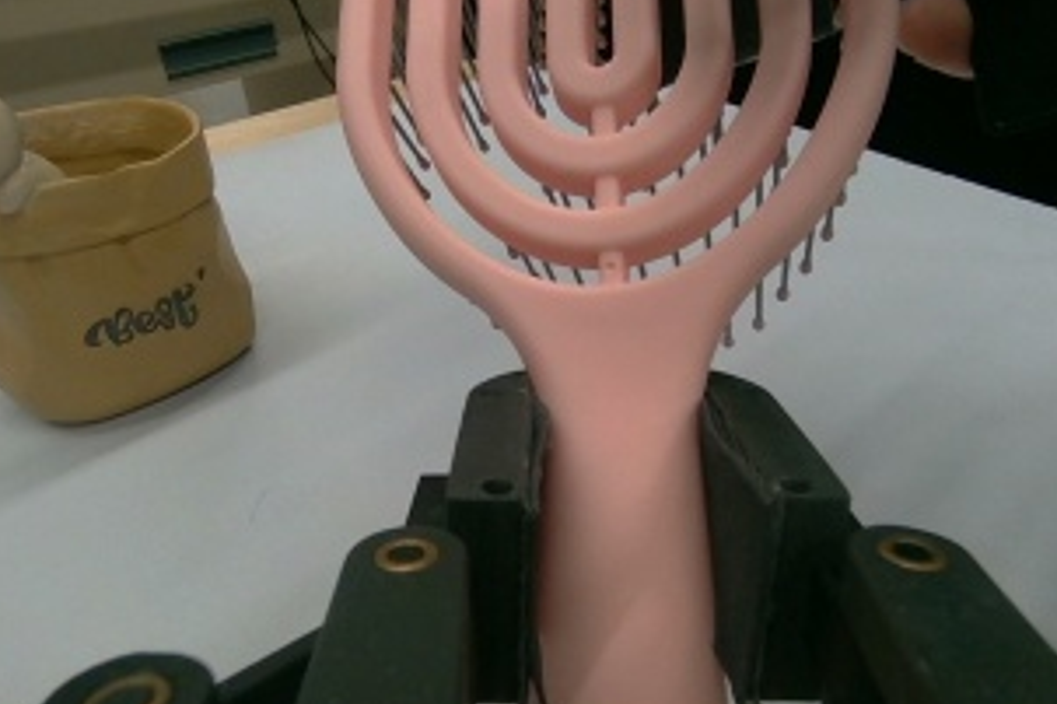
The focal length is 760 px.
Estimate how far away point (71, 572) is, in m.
0.197
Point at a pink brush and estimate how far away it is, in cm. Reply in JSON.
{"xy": [617, 555], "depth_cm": 8.5}
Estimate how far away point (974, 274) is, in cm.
30.8
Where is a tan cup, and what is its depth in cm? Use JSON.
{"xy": [103, 274], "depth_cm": 21.4}
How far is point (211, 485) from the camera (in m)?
0.221
